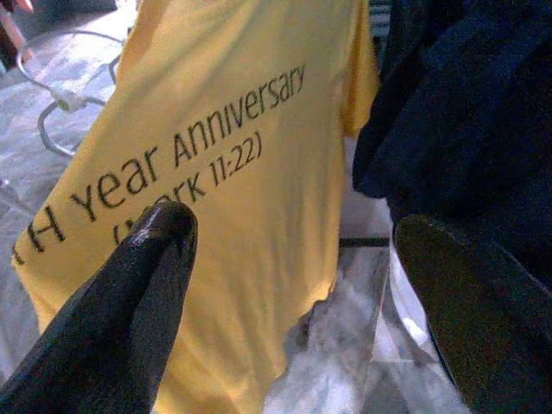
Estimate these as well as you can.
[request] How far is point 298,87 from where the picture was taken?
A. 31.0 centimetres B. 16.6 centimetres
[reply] A. 31.0 centimetres
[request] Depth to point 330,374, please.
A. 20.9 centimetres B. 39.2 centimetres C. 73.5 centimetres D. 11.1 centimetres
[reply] C. 73.5 centimetres
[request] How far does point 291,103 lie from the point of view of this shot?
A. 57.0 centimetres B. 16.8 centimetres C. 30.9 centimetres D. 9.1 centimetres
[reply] C. 30.9 centimetres
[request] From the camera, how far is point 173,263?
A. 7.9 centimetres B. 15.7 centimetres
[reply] A. 7.9 centimetres
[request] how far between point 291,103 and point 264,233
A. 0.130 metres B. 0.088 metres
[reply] A. 0.130 metres
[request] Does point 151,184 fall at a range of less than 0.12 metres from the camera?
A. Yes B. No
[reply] B. No
